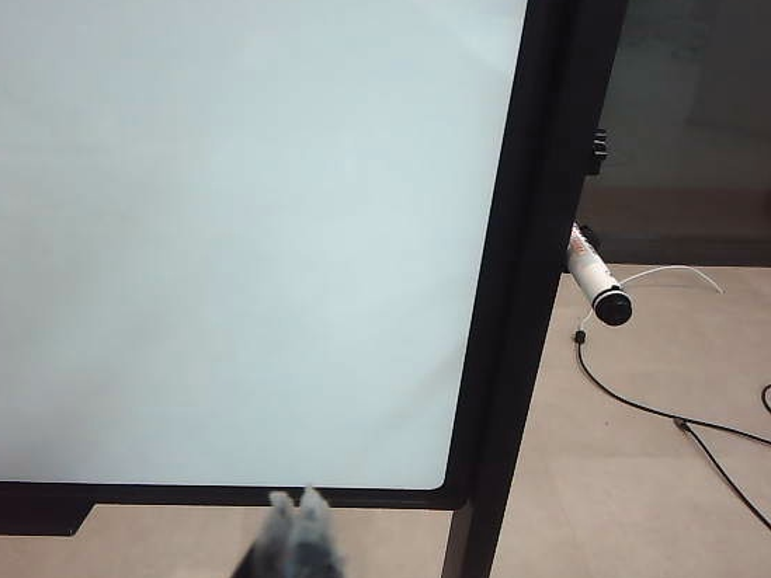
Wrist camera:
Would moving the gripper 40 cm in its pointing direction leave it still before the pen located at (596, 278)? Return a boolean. false
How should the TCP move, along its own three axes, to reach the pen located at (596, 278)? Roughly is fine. 11 cm to the right, then 7 cm down, then 18 cm forward.
